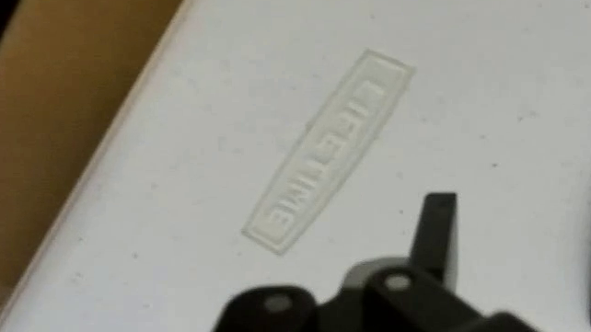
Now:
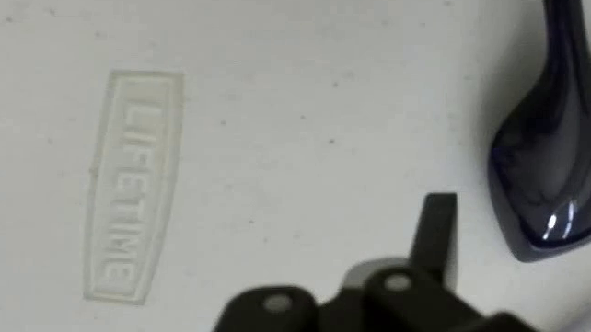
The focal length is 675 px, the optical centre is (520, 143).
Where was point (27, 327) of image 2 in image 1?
[184, 242]
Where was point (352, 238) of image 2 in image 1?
[469, 257]
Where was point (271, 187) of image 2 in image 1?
[431, 187]
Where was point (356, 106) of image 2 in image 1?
[526, 142]
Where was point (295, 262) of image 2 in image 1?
hidden
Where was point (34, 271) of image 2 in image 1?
[219, 194]
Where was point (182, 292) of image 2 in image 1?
[317, 257]
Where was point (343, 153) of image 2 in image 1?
[498, 178]
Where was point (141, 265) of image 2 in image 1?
[299, 219]
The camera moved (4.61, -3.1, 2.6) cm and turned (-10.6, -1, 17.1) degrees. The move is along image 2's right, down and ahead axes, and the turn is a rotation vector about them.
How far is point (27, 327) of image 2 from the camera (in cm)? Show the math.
Match in image 1: (184, 242)
Lens distortion: small
Without the rotation = (184, 242) rotated by (10.6, 1, -17.1) degrees = (230, 208)
Disparity in x = 230 − 27 = 203 px
Pixels from centre = 230 − 520 = -290 px
Depth = (focal length × move right − pixels from centre × move ahead) / disparity = (675 × 4.61 − (-290) × 2.6) / 203 = (3111.75 − (-754)) / 203 = 3865.75 / 203 = 19.0 cm
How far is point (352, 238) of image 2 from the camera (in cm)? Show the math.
Match in image 1: (469, 257)
Lens distortion: small
Without the rotation = (469, 257) rotated by (10.6, 1, -17.1) degrees = (498, 141)
Disparity in x = 498 − 352 = 146 px
Pixels from centre = 498 − 520 = -22 px
Depth = (focal length × move right − pixels from centre × move ahead) / disparity = (675 × 4.61 − (-22) × 2.6) / 146 = (3111.75 − (-57.2)) / 146 = 3168.95 / 146 = 21.7 cm
